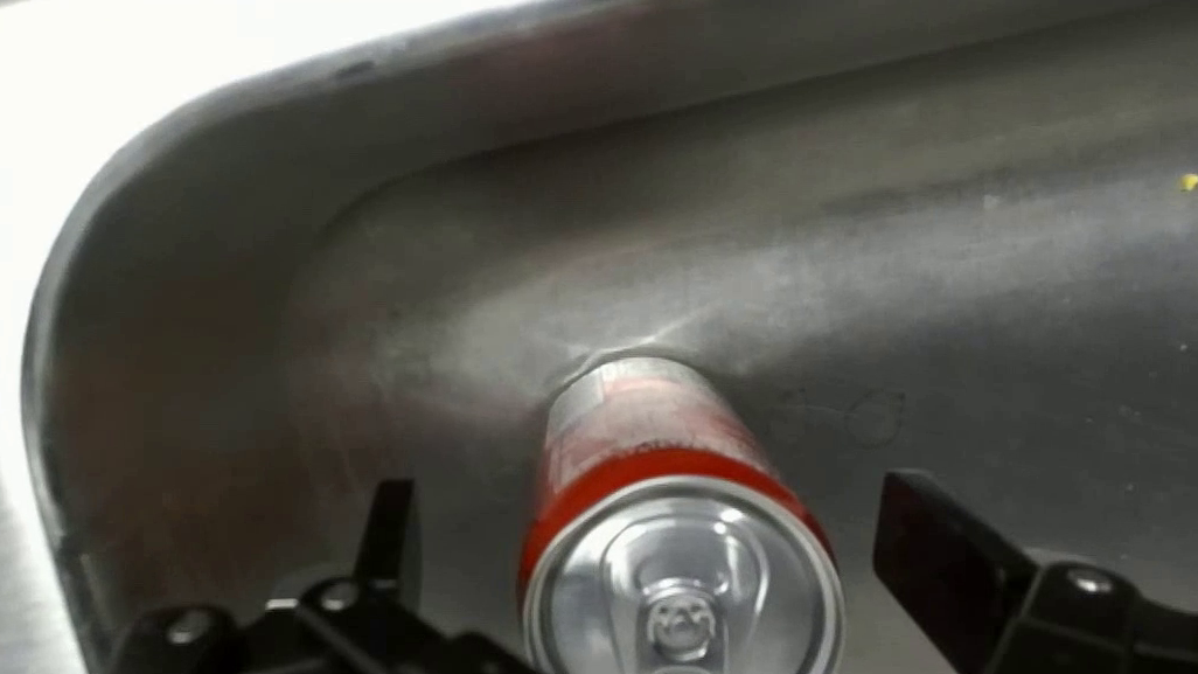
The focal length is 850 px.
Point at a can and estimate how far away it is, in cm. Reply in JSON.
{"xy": [680, 574], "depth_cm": 14.4}
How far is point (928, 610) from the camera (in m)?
0.143
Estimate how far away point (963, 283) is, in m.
0.227
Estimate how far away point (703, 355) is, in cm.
23.7
